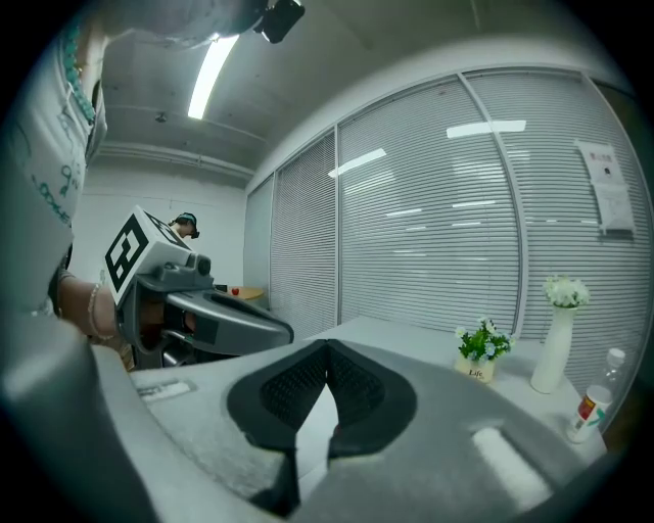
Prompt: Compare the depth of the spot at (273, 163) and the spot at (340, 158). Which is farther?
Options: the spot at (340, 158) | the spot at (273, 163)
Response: the spot at (273, 163)

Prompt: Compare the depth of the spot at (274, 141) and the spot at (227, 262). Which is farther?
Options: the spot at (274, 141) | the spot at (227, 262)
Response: the spot at (227, 262)

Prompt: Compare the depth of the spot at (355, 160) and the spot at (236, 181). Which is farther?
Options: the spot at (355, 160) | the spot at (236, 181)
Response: the spot at (236, 181)

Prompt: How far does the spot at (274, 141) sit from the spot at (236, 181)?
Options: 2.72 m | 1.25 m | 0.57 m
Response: 1.25 m

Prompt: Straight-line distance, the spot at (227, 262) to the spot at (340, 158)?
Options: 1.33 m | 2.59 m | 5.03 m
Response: 2.59 m

